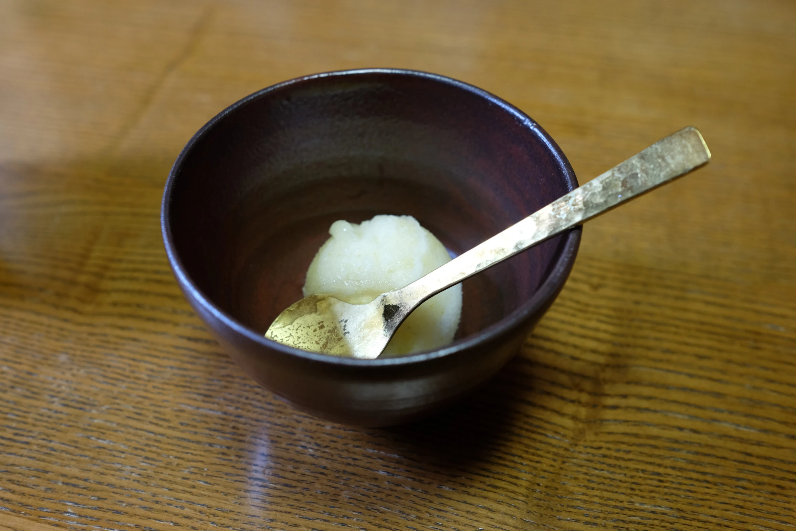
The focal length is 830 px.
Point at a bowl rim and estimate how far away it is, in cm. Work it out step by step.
Pixel: (418, 358)
Edge pixels: (163, 227), (577, 240)
Size in the image = √((577 − 163)² + (240 − 227)²) = 414 px
Physical size ≈ 9.9 cm
Depth = focal length × physical size / size in the image = 830 × 9.9 / 414 = 19.8 cm
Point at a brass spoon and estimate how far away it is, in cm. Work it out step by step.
Pixel: (523, 235)
Edge pixels: (274, 340), (704, 146)
Size in the image = √((704 − 274)² + (340 − 146)²) = 472 px
Physical size ≈ 12.5 cm
Depth = focal length × physical size / size in the image = 830 × 12.5 / 472 = 22.0 cm
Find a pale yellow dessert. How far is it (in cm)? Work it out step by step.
Pixel: (387, 270)
Edge pixels: (330, 232), (457, 326)
Size in the image = √((457 − 330)² + (326 − 232)²) = 158 px
Physical size ≈ 4.8 cm
Depth = focal length × physical size / size in the image = 830 × 4.8 / 158 = 25.2 cm
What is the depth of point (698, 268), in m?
0.278
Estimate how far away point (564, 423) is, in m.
0.239
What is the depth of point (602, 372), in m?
0.251
